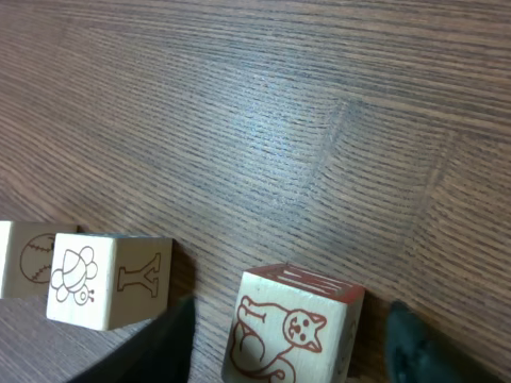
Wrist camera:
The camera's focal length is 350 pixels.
[request] How far must the jaws travel forward to reach the level of the bee-and-Y cube at (108, 279)? (Unit: millimetres) Number only.
[reply] 17
[request] Identify whether the bee-and-Y cube at (108, 279) is left or right of the gripper in the image.
[reply] left
[request] Could you estimate how far the red cat drawing at (294, 326) is from the fingertips of the gripper? (Unit: millimetres) Number only.
[reply] 9
